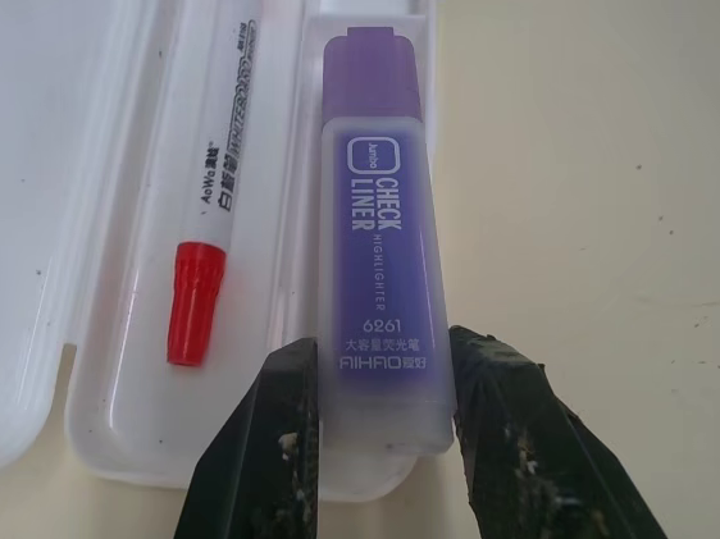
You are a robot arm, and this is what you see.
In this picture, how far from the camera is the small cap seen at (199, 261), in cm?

about 13.3 centimetres

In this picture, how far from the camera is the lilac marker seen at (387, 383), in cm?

about 9.0 centimetres

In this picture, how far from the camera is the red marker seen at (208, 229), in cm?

about 13.7 centimetres

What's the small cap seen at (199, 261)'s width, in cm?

about 1.1 centimetres

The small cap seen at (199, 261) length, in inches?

about 1.3 inches

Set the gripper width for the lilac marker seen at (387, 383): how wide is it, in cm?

about 2.5 centimetres

